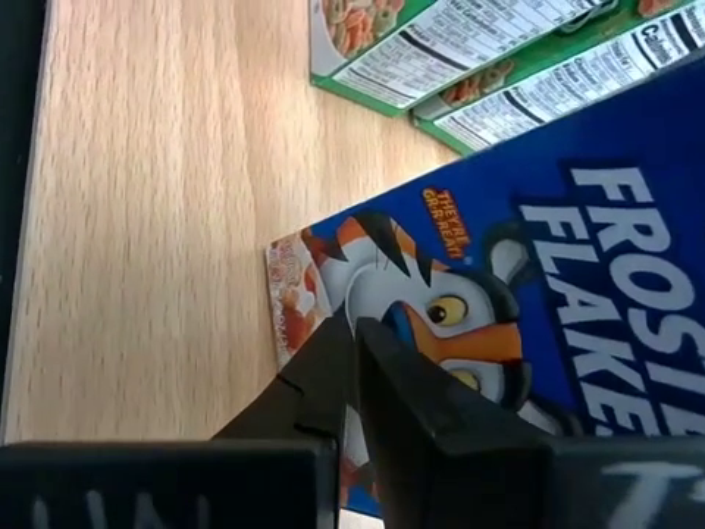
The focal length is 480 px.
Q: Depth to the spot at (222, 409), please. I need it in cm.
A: 12.6 centimeters
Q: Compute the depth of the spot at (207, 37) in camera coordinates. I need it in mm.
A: 142 millimeters
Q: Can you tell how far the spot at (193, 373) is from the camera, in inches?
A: 4.8 inches
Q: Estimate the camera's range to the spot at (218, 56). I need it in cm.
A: 14.4 centimeters
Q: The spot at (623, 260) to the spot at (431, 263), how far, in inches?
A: 1.4 inches
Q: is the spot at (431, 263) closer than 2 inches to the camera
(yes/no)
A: no
